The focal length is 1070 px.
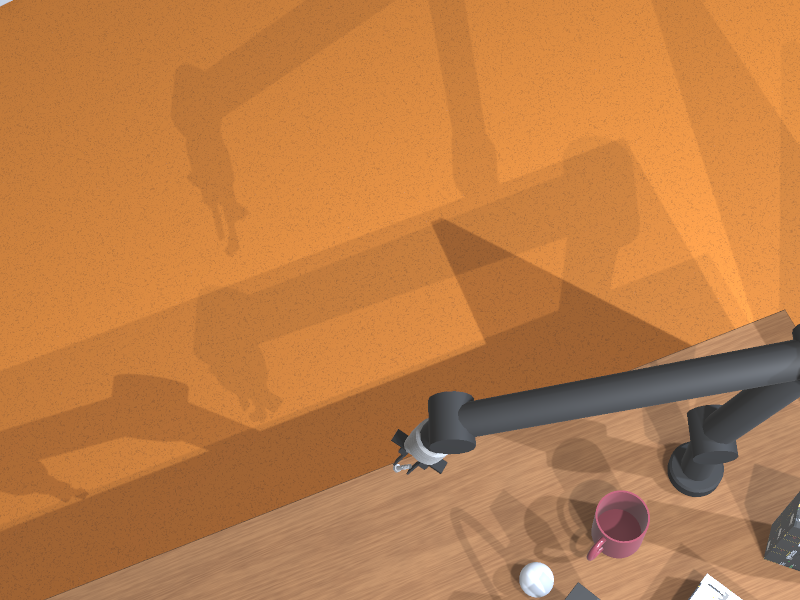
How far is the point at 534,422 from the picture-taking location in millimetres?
1537

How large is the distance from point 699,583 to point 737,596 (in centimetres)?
8.3

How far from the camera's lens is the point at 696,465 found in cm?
174.9

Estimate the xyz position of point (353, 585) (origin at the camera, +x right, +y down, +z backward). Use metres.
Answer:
(-0.079, 0.486, -1.828)

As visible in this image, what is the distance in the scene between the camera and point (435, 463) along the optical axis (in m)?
1.734

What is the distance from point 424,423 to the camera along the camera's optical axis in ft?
5.479

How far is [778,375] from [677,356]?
552mm

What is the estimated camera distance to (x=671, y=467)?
1829 mm

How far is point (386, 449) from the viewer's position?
8.431 ft

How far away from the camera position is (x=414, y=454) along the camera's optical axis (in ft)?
5.514

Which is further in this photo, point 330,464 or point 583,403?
point 330,464

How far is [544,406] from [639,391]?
13.6 cm

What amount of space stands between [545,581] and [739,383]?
20.58 inches

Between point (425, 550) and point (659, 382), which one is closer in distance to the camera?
point (659, 382)

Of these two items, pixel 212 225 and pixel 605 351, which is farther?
pixel 212 225

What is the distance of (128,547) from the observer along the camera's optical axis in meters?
2.526

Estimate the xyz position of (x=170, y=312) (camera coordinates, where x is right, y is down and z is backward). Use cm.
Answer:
(-59.6, 3.2, -279.1)
